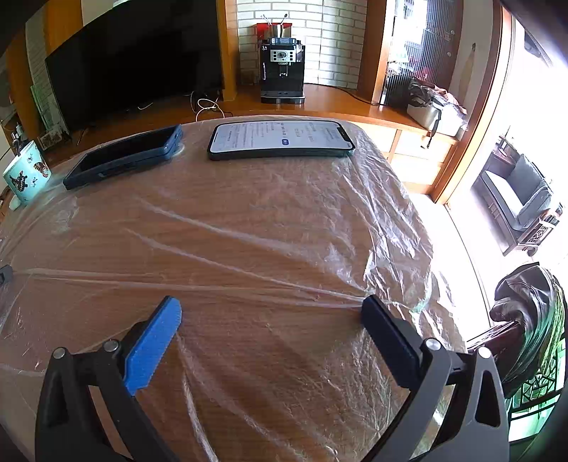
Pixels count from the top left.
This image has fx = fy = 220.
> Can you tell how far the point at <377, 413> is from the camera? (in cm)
Estimated at 7.6cm.
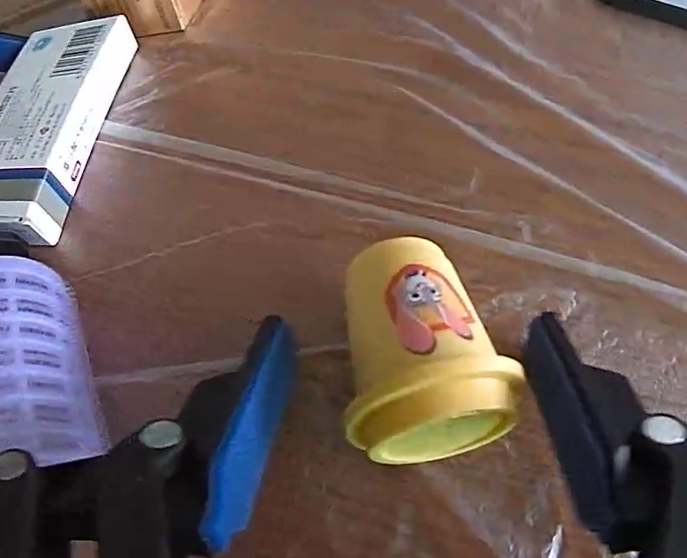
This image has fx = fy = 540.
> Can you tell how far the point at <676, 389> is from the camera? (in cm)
Estimated at 11.2cm.
